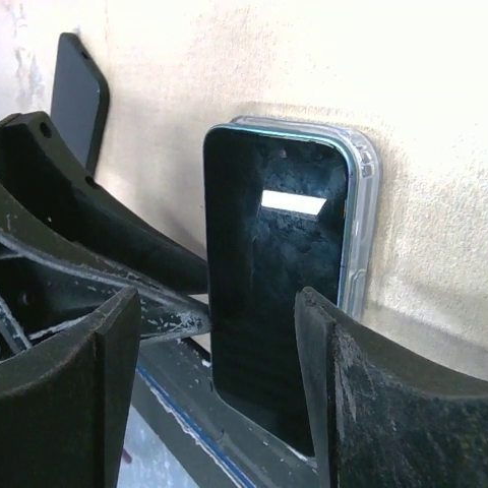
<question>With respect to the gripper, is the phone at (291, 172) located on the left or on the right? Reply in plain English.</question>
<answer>To reach the phone at (291, 172), the hand has to go right.</answer>
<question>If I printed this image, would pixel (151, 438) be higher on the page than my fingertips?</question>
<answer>No.</answer>
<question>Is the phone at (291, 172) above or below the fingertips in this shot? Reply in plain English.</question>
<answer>The phone at (291, 172) appears above the fingertips in the shot.</answer>
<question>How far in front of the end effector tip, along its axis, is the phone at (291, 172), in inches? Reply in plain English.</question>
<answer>Along where the gripper points, the separation between its tips and the phone at (291, 172) is 1.6 inches.</answer>
